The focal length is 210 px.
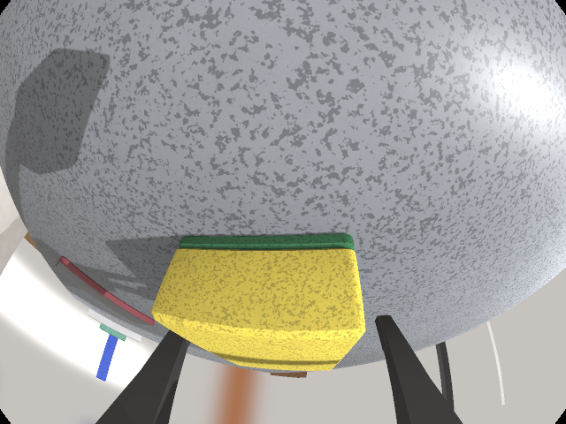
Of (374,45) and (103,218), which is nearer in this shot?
(374,45)

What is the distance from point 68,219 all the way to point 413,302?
242 mm

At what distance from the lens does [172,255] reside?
9.9 cm

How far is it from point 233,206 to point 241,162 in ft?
0.058

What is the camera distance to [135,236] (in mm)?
91

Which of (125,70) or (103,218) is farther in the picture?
(103,218)

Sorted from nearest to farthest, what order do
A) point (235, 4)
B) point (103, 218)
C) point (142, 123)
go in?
point (235, 4) → point (142, 123) → point (103, 218)

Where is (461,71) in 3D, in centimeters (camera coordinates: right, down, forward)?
(4.6, -3.6, 3.3)

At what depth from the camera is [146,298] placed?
0.158 meters

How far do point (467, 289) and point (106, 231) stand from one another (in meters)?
0.244

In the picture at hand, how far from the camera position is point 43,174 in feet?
0.217

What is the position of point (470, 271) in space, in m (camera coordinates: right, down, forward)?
(0.118, 0.038, 0.095)

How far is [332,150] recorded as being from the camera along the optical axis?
0.055 metres

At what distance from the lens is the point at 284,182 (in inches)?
2.51

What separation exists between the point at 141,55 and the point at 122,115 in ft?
0.068

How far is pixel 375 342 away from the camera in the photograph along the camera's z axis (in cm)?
20.2

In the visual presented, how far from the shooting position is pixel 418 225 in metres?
0.072
